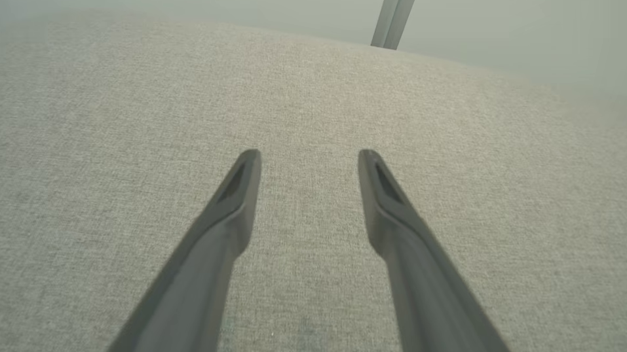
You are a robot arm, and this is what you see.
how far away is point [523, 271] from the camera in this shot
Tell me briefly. Roughly 8.1 inches from the viewpoint.
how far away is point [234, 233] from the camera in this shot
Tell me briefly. Roughly 3.2 inches from the viewpoint.
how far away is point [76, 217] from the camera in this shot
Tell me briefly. Roughly 6.9 inches from the viewpoint.
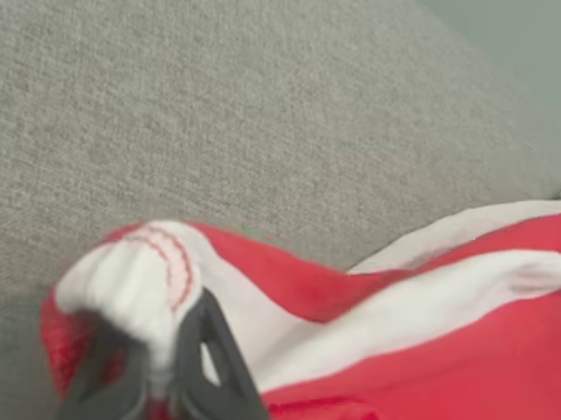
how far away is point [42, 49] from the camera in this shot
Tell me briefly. Roughly 6.0 inches from the viewpoint.
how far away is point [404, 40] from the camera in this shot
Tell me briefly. Roughly 11.3 inches from the viewpoint.
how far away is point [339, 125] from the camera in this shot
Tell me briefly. Roughly 9.0 inches from the viewpoint.
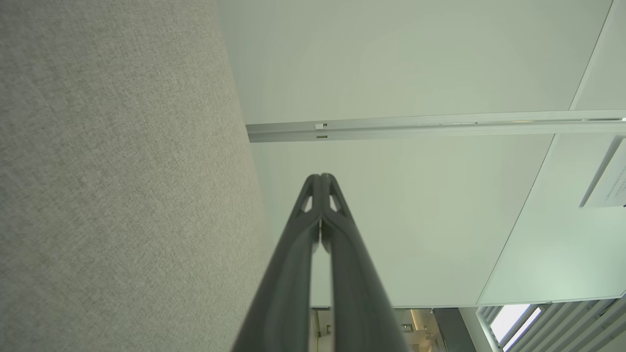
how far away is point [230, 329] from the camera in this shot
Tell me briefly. Roughly 12.3 inches from the viewpoint.
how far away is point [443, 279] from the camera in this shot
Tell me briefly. Roughly 39.8 inches from the viewpoint.
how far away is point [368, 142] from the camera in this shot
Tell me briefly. Roughly 28.8 inches from the viewpoint.
